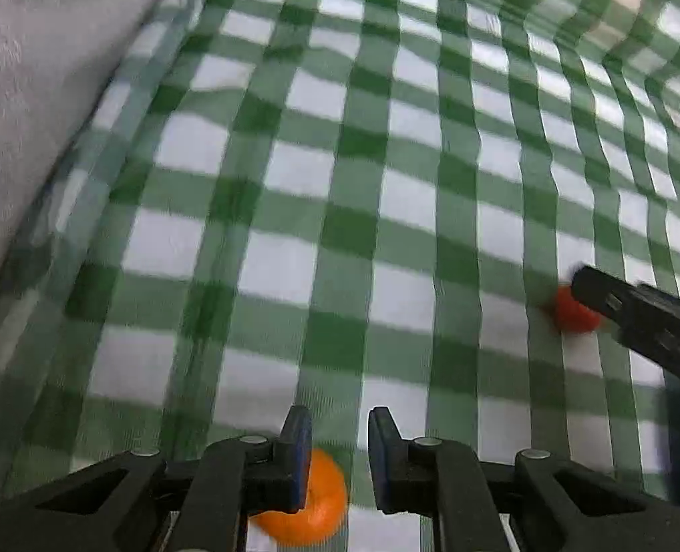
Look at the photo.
Can you tell how far the spot at (600, 139) is from the camera in inches?
=> 14.4 in
How far away from the viewer does the spot at (584, 254) sit in inches?
=> 12.0 in
How far is the spot at (491, 222) from the spot at (286, 71) in inches?
=> 6.1 in
Tell me the distance from the camera to the spot at (286, 71). Report lengths in inches.
=> 11.3 in
Next: the spot at (491, 222) or the spot at (566, 420), which is closer to the camera?
=> the spot at (566, 420)
